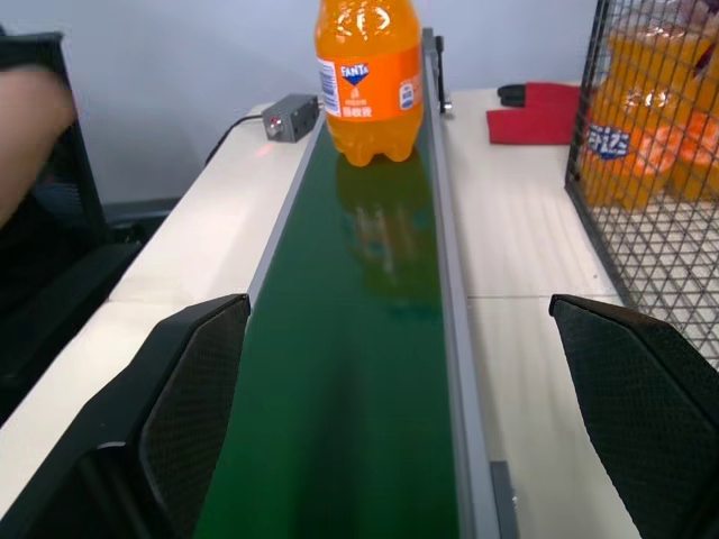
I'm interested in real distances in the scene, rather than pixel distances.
(1) Let me check the distance from the spot at pixel column 370, row 168 to the spot at pixel column 157, row 352.
Solution: ~236 millimetres.
(2) What's the 3D distance the spot at pixel column 509, row 403 to the spot at pixel column 37, row 421?
Solution: ~262 millimetres.
(3) How far does the spot at pixel column 344, row 318 sit from the spot at pixel column 617, row 423?
Solution: ~117 millimetres.
(4) Would you say the spot at pixel column 617, row 423 or the spot at pixel column 344, row 318 is farther from the camera?
Solution: The spot at pixel column 344, row 318.
(5) Of the two, the spot at pixel column 157, row 352 and the spot at pixel column 370, row 168, which one is farther back?
Solution: The spot at pixel column 370, row 168.
(6) Which sits further from the lens, the spot at pixel column 407, row 441 or the spot at pixel column 37, row 421?
Solution: The spot at pixel column 37, row 421.
